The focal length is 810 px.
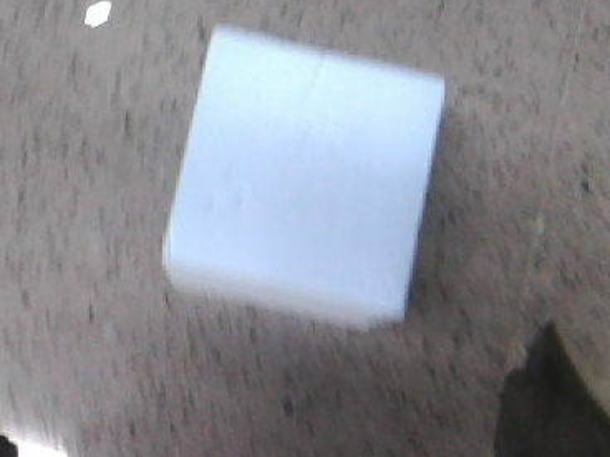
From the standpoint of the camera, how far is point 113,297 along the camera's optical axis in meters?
0.247

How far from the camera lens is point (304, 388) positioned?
0.250 m

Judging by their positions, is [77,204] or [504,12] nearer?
[77,204]

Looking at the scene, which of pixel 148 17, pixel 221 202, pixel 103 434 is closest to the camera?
pixel 221 202

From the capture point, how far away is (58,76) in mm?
256

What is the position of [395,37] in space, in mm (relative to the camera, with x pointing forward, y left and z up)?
(273, -30, 63)

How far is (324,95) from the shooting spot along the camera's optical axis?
0.206 metres

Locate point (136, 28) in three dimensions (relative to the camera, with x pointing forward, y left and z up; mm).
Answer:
(263, 55, 65)

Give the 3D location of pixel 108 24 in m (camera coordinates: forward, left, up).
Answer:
(0.262, 0.064, 0.067)

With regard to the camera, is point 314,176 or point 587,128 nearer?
point 314,176

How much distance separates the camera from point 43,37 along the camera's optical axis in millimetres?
258

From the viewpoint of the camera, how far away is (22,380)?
0.786 feet

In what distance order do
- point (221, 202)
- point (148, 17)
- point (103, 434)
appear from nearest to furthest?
point (221, 202), point (103, 434), point (148, 17)

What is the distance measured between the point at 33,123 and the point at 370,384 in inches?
5.24

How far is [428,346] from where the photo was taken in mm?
257

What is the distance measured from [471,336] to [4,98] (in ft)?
0.540

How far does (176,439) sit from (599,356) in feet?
0.432

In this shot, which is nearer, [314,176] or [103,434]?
[314,176]

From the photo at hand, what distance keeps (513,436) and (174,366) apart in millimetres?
152

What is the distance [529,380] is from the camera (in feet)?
0.376

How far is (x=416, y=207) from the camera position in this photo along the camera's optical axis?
203mm

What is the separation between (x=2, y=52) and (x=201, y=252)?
0.370ft

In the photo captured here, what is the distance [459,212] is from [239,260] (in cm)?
9.6
